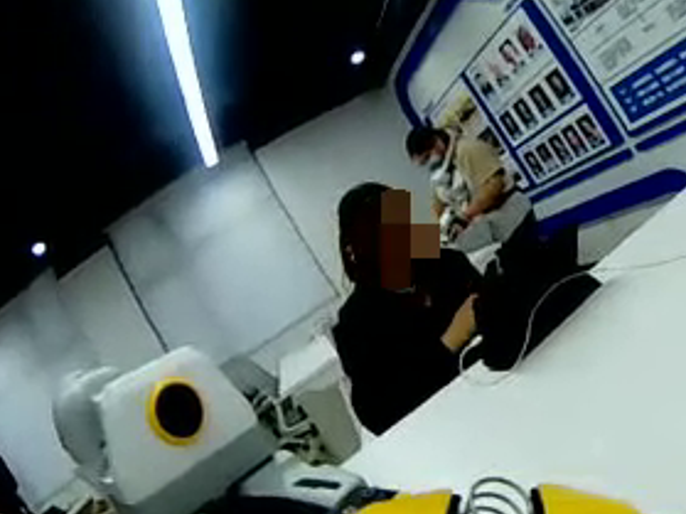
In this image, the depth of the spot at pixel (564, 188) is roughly 343.4 cm.
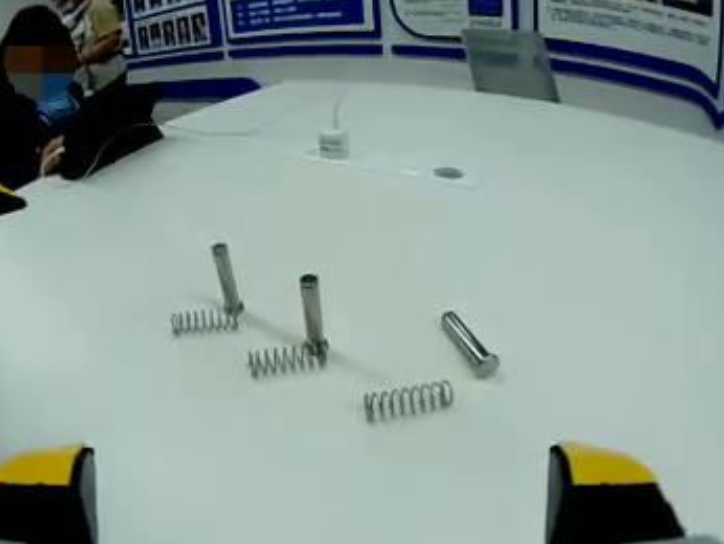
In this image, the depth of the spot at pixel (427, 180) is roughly 54.2 cm.
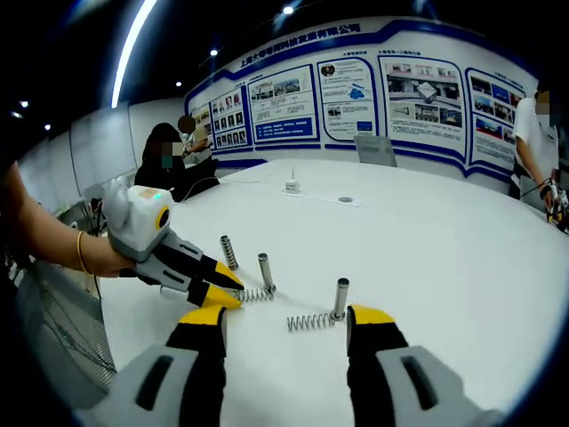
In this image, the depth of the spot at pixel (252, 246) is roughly 33.6 cm.
